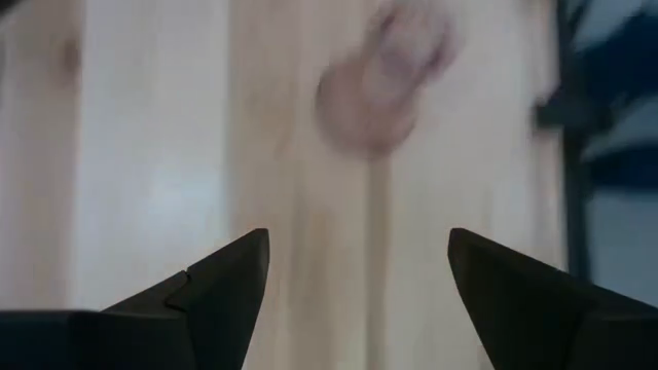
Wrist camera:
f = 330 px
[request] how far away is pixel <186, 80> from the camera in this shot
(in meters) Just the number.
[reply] 0.212
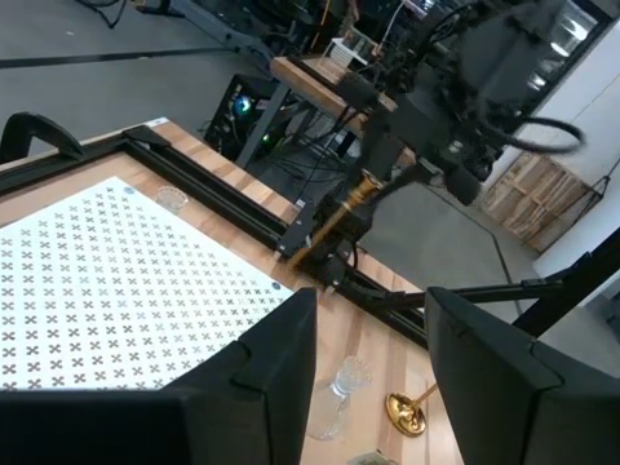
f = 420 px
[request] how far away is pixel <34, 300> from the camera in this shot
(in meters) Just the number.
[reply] 0.288
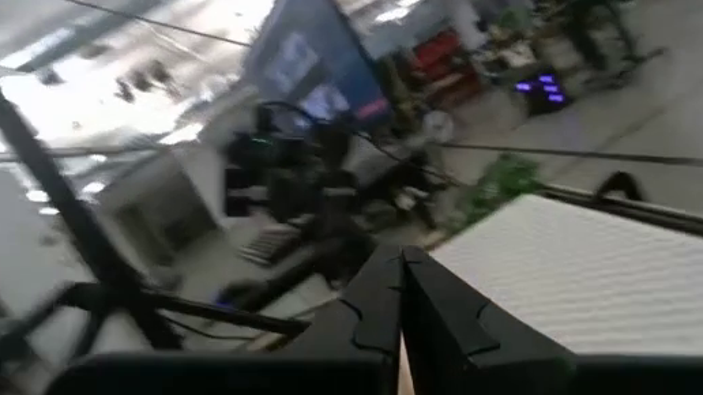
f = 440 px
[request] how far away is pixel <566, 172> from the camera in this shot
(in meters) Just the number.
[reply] 3.176
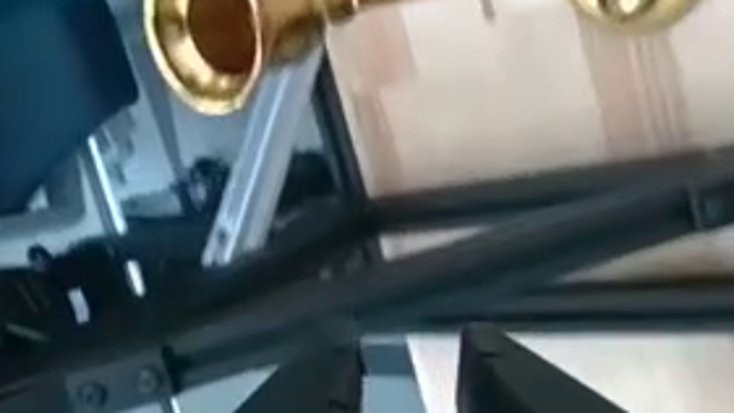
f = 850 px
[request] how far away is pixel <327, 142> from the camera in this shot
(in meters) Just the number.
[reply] 0.463
